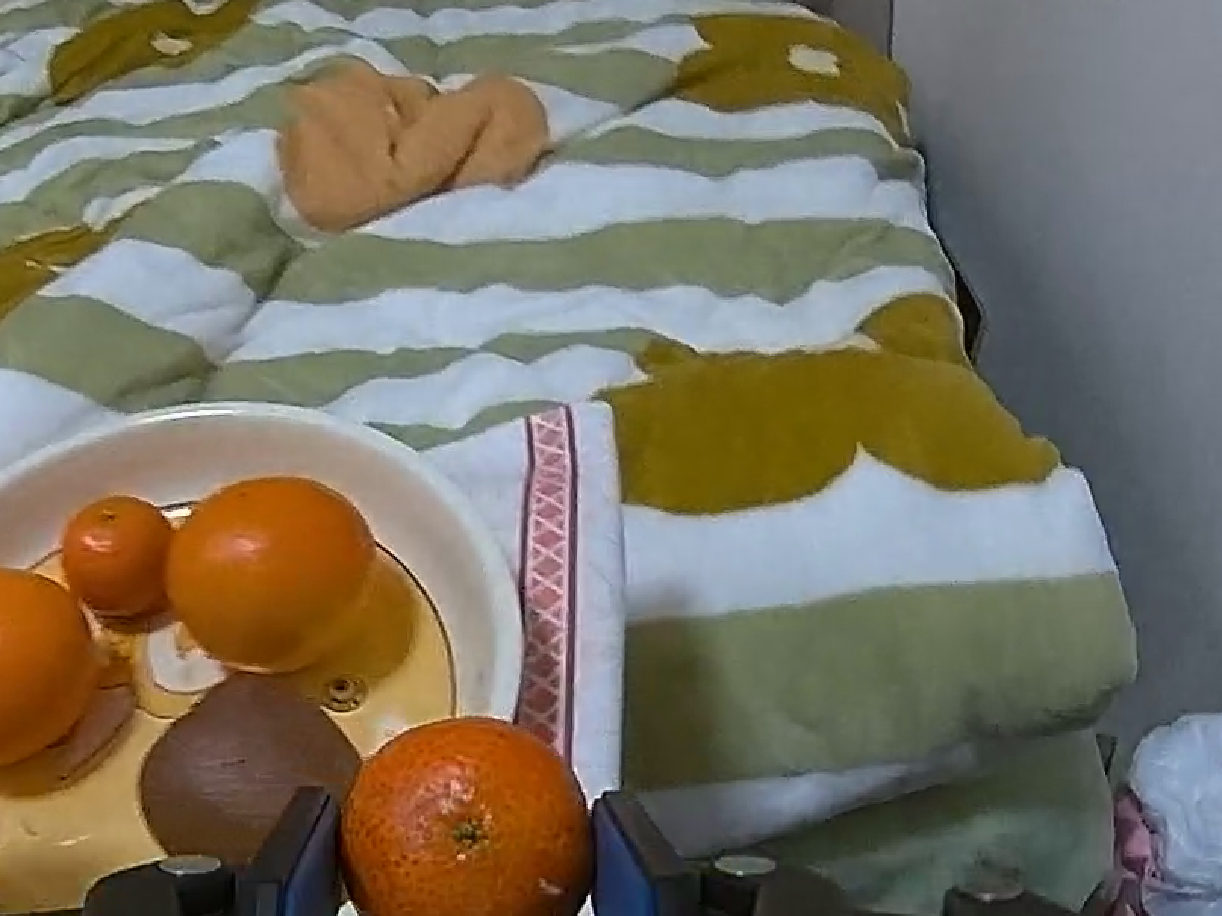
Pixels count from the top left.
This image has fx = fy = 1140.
> Suppose the mandarin near (465, 841) and the large orange near (270, 576) trade spots. Would the mandarin near (465, 841) then be the one farther right in the image?
No
> Would the brown kiwi take up less of the picture if it were relocated to the mandarin near (465, 841)'s position?
No
> Is the brown kiwi lost if only the right half of the frame is kept?
Yes
> To widen the gap between the brown kiwi and the mandarin near (465, 841), which way in the picture should the brown kiwi be slid, right or left?
Left
> With +z pointing forward from the camera, does the mandarin near (465, 841) have the greater z coordinate compared with the large orange near (270, 576)?
No
> Pushing the large orange near (270, 576) leftward: does that bring it nearer the image centre?
No
